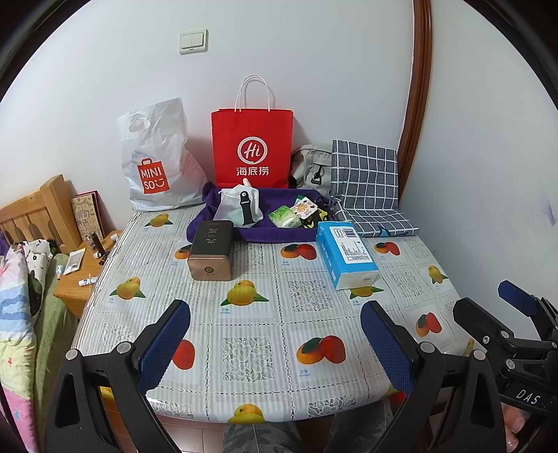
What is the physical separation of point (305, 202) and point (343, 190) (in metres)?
0.133

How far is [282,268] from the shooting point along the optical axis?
453 mm

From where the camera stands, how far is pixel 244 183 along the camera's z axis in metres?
0.590

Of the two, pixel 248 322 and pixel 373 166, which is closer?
pixel 248 322

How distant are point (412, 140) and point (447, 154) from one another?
18.3 centimetres

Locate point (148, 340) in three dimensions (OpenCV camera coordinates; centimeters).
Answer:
(-5.2, 4.0, 7.0)

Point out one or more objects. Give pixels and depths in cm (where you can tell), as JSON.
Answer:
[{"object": "blue tissue pack", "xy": [345, 254], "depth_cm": 41.0}, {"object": "white pouch", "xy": [237, 207], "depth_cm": 53.9}, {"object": "grey checked cushion", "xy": [366, 181], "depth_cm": 61.4}, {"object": "wooden nightstand", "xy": [80, 275]}, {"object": "purple cloth tray", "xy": [245, 236], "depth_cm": 48.9}, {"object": "dark tin box", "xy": [211, 249], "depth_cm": 39.0}]

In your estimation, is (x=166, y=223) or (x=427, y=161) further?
(x=427, y=161)

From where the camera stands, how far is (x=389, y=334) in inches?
3.07

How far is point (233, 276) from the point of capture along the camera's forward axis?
42.8cm

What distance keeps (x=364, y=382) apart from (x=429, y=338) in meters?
0.178

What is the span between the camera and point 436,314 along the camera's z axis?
360 mm

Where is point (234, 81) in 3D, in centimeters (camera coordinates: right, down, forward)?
(-12.7, -50.0, 51.9)

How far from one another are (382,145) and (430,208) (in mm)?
309

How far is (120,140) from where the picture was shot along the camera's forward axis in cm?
42.8

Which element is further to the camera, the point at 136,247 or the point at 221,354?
the point at 136,247

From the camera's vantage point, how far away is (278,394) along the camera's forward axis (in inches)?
10.07

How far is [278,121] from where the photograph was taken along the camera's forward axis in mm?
528
